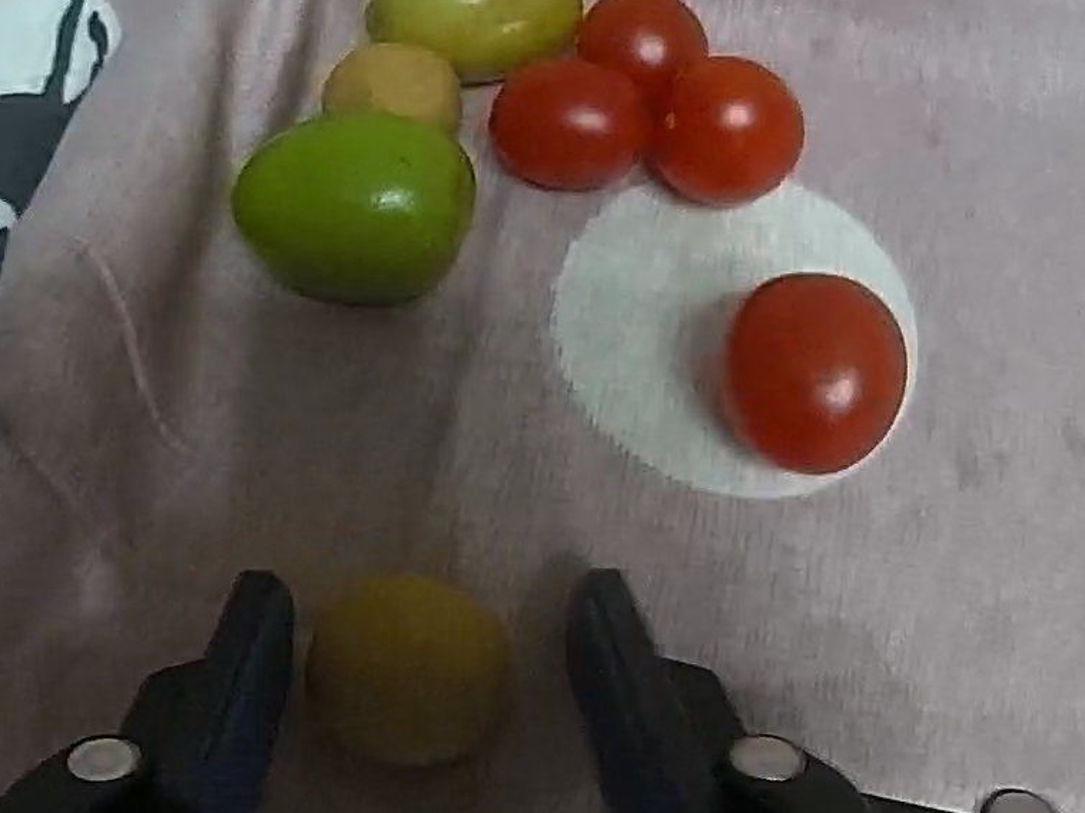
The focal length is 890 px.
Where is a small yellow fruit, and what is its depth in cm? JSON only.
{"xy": [410, 667], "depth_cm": 10.7}
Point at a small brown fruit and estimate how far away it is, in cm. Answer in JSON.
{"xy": [395, 88], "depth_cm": 16.0}
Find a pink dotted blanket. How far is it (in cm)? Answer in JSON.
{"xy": [1082, 73], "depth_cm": 16.0}
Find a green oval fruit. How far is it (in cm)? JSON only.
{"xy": [359, 209], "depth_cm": 14.2}
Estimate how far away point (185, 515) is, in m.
0.14
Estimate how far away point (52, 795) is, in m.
0.07
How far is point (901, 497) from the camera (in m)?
0.13
